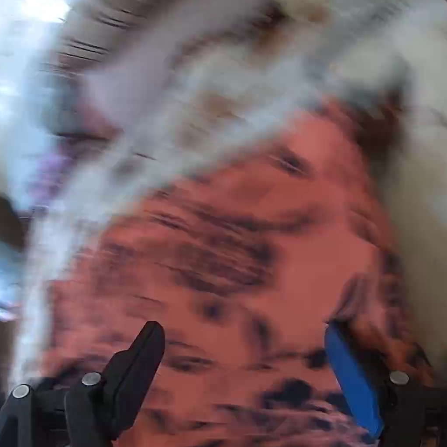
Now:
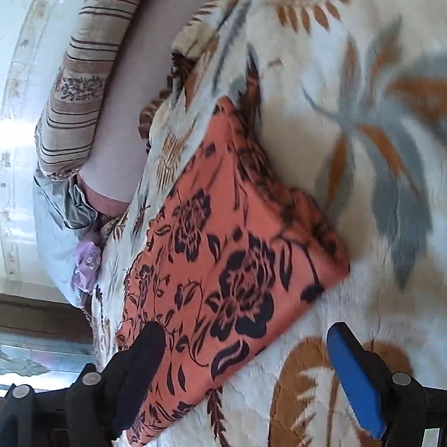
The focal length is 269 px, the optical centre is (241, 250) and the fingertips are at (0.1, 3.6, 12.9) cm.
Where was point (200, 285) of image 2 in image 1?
[212, 368]
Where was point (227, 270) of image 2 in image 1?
[272, 397]
